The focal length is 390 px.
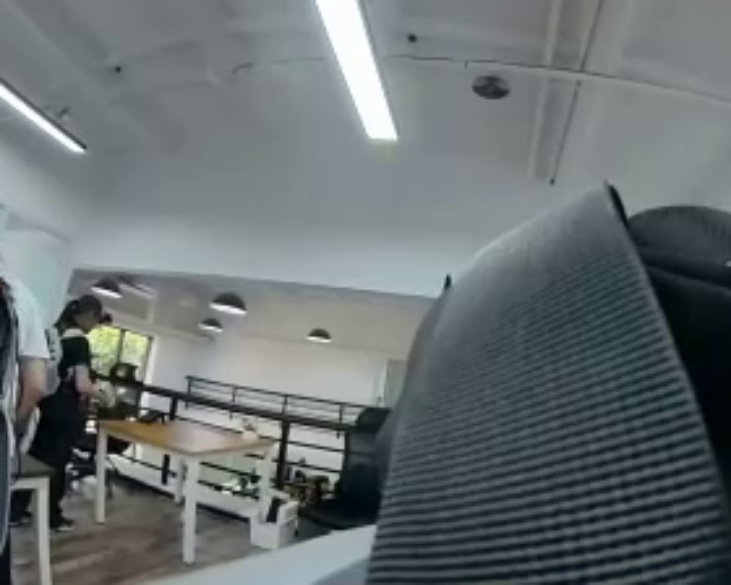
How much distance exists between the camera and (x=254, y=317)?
22.551 ft

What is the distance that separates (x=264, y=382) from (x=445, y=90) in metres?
5.183

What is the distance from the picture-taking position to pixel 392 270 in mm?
3734

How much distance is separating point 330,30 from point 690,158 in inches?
120.61

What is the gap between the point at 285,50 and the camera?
3232 mm

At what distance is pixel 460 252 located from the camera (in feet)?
11.814

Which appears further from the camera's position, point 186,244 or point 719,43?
point 186,244

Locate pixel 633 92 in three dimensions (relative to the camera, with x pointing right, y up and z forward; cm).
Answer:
(183.6, 157.8, 230.6)

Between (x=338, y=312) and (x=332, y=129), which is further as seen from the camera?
(x=338, y=312)

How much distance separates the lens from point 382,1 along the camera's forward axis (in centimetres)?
249.1

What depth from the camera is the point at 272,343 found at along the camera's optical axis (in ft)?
22.055

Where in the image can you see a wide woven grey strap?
[539,471]

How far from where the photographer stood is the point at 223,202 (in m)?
4.558

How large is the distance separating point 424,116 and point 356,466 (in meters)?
3.059

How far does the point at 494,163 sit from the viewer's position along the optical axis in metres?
3.768

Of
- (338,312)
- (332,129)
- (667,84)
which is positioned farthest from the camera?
(338,312)

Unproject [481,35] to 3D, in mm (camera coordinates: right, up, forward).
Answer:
(674, 1834, 2476)

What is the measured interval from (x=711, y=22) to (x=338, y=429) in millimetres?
4165
